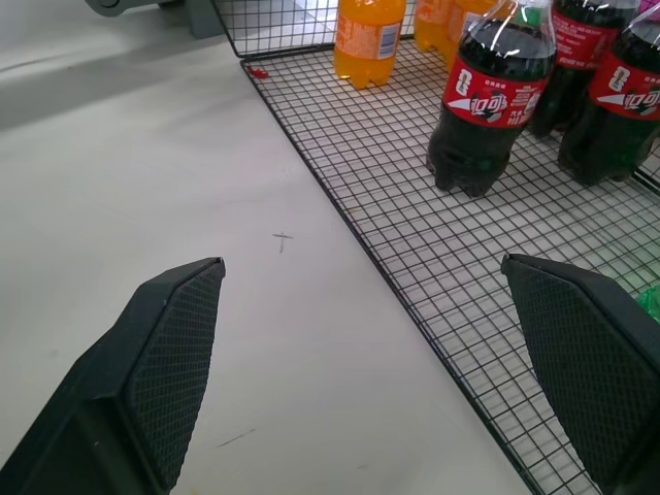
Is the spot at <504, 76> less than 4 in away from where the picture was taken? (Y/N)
N
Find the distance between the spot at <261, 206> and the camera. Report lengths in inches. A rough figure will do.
12 in
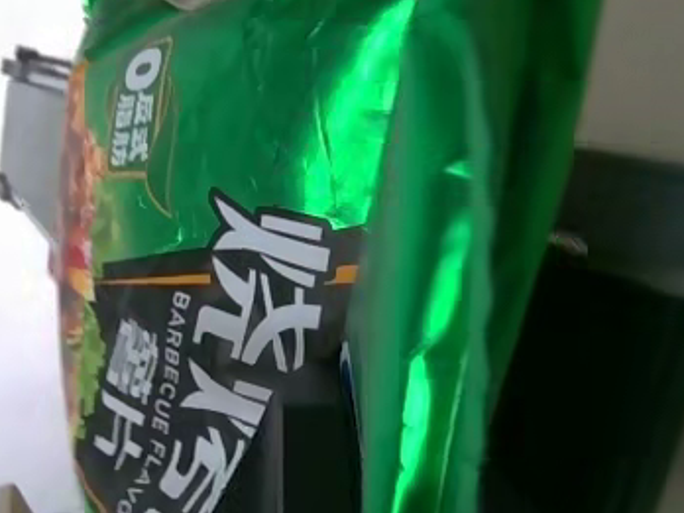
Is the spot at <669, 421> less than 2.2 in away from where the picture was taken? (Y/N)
N
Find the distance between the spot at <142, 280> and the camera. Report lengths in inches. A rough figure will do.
5 in
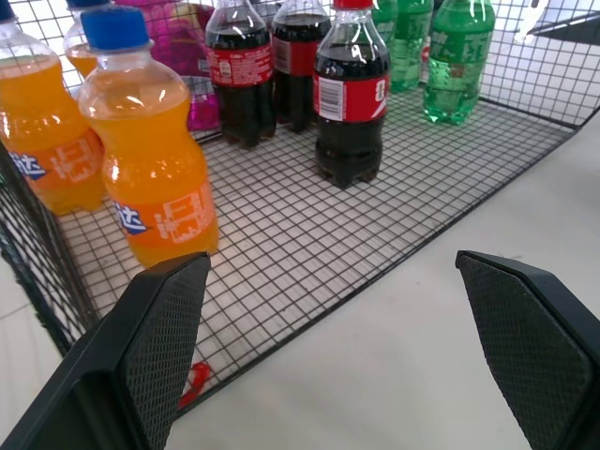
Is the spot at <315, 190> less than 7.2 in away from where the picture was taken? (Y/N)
N
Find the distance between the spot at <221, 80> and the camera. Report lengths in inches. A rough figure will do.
13 in
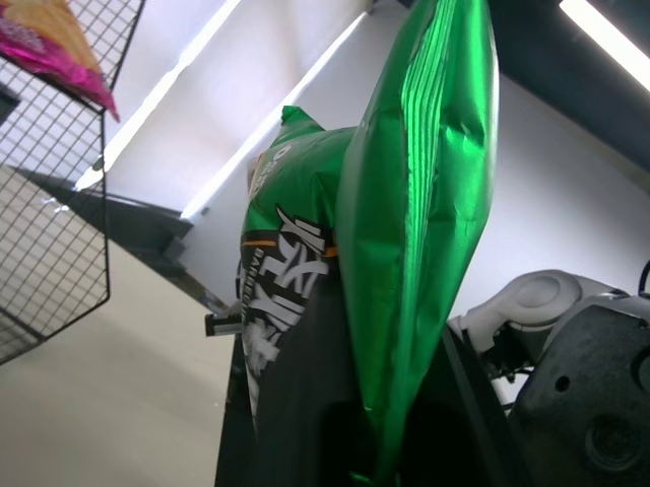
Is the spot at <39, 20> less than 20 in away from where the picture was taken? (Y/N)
Y
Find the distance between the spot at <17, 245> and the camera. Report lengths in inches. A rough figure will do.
19 in
